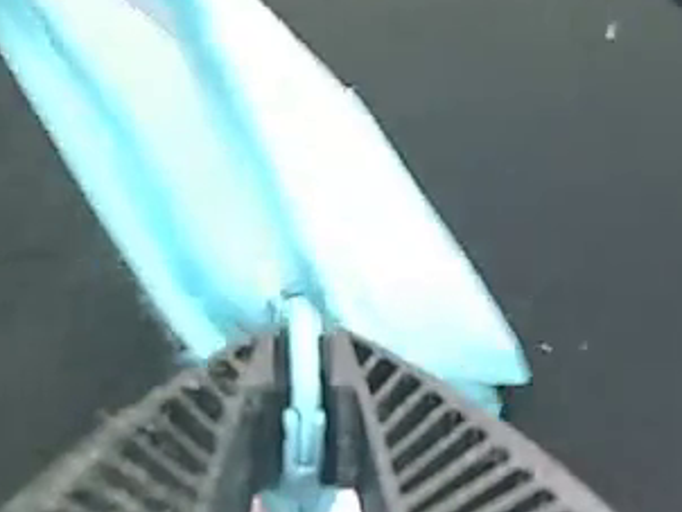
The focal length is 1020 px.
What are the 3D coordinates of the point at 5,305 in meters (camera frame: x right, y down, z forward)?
(-0.098, 0.014, 0.305)

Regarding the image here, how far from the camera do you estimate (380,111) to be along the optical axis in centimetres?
38.4

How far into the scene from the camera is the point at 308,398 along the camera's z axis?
0.131 m

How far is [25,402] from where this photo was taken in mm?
292

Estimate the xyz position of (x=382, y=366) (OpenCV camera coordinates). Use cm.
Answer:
(0.5, 1.3, 12.7)

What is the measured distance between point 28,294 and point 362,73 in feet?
0.504

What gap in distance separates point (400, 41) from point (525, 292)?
11.7cm

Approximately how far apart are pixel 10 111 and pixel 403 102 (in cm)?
14.2

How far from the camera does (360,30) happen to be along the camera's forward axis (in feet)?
1.325

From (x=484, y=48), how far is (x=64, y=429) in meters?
0.228

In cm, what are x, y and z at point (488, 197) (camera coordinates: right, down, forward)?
(5.5, -2.2, 37.5)

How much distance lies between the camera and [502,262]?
36.1 cm

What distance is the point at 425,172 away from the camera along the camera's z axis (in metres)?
0.373

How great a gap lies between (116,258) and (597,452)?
0.542ft

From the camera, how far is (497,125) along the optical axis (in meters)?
0.397

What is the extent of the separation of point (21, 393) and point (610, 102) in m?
0.258

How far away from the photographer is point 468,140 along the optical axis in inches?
15.24

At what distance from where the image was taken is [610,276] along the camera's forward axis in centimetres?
37.1
